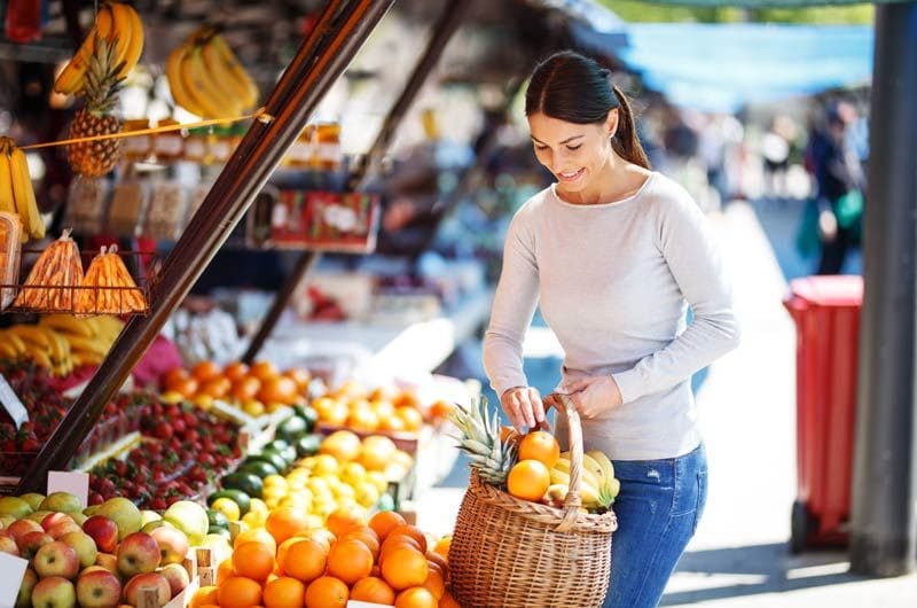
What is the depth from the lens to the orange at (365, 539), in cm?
326.8
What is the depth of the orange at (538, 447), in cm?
293.2
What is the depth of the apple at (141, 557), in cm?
321.5
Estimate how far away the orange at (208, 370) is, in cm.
650.0
